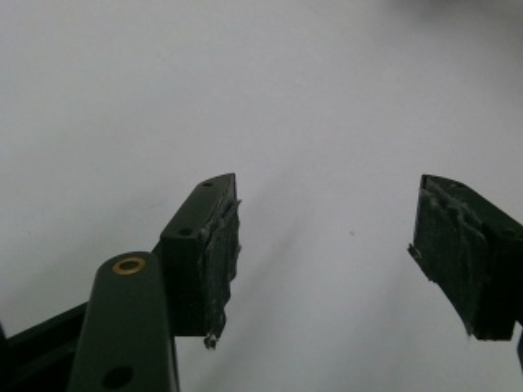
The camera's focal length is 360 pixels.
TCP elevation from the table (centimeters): 5.2
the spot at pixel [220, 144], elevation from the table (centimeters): 0.0
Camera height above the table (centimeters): 15.1
